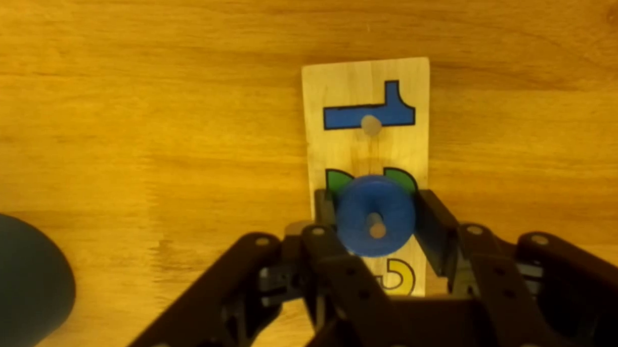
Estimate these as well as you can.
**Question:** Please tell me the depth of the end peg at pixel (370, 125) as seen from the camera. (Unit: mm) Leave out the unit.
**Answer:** 165

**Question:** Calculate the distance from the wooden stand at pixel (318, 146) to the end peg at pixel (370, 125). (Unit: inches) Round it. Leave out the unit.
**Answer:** 1

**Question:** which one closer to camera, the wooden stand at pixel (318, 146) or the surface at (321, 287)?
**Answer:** surface at (321, 287)

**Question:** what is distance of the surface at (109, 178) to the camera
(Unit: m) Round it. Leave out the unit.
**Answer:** 0.18

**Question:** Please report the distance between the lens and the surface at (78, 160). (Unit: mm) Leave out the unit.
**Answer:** 182

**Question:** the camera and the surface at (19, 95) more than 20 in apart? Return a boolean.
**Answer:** false

